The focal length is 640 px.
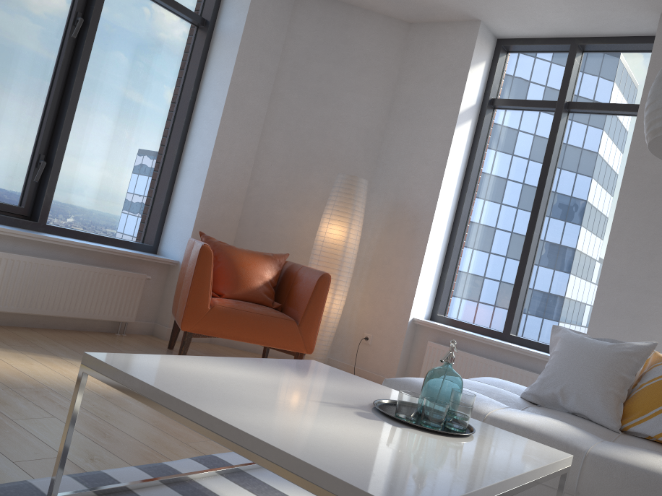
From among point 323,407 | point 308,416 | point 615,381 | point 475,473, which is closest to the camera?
point 475,473

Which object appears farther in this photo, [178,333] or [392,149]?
[392,149]

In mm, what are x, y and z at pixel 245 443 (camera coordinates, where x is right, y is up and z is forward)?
(-191, -437, 1434)

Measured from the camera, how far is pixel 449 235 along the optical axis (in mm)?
5242

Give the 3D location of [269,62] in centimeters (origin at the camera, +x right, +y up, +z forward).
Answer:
(-50, 150, 517)

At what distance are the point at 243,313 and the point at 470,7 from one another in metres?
2.89

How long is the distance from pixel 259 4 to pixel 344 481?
4.43 meters

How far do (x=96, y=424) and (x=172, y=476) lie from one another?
1.96 feet

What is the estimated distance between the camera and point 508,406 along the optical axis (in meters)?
2.89

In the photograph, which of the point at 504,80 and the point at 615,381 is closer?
the point at 615,381

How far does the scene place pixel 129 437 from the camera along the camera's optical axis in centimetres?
254

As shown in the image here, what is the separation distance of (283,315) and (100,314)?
4.30 ft

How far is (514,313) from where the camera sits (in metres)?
4.83

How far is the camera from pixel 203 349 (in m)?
4.83

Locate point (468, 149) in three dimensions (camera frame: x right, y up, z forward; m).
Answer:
(1.13, 0.81, 5.24)

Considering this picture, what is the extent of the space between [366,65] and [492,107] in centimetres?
111

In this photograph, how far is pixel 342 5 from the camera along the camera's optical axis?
5.33m

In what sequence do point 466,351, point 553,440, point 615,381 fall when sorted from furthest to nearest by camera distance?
point 466,351 > point 615,381 > point 553,440

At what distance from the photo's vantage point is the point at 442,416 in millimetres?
1915

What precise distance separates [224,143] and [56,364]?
2.21 metres

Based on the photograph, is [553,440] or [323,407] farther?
[553,440]

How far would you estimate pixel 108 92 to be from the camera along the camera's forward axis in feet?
15.2

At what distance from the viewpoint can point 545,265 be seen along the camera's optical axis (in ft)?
16.0
